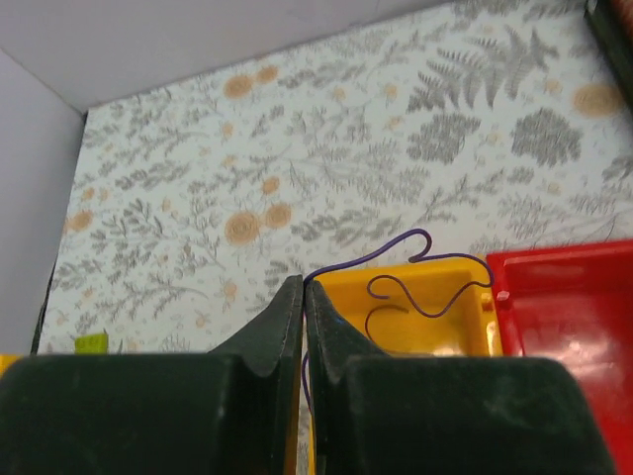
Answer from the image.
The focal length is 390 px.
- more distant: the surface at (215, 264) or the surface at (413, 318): surface at (215, 264)
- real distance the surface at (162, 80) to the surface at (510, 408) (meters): 0.592
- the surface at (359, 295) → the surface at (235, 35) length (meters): 0.368
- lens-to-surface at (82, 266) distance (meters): 0.449
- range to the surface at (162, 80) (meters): 0.530
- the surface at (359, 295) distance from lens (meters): 0.286
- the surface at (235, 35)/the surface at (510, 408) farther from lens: surface at (235, 35)
